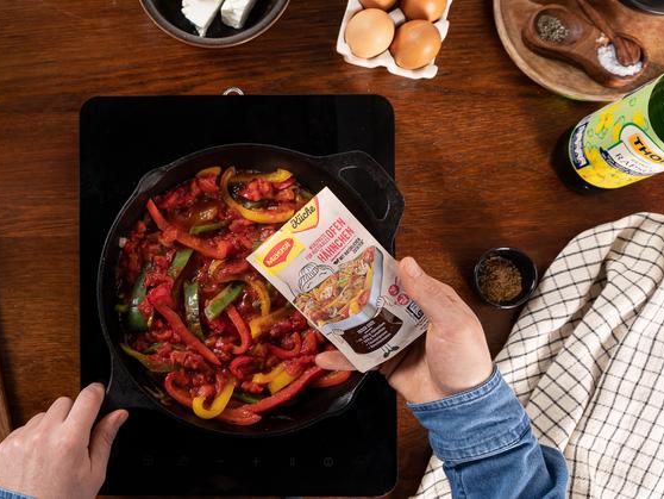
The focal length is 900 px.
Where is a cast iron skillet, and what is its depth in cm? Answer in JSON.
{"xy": [313, 175], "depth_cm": 85.2}
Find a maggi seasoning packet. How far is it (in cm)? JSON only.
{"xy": [340, 281], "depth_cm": 81.6}
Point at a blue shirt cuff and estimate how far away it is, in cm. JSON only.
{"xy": [474, 422], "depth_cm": 75.7}
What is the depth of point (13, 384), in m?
0.880
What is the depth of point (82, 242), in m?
0.861
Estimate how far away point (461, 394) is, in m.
0.757
